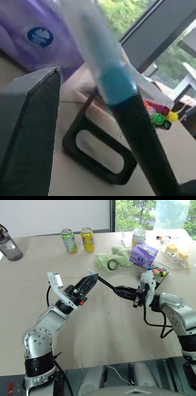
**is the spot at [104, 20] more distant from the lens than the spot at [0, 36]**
No.

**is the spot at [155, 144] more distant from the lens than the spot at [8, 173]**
Yes.

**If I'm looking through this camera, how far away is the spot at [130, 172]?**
0.389 m.

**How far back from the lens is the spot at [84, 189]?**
0.346 m.

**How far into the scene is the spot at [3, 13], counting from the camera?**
0.376 m.

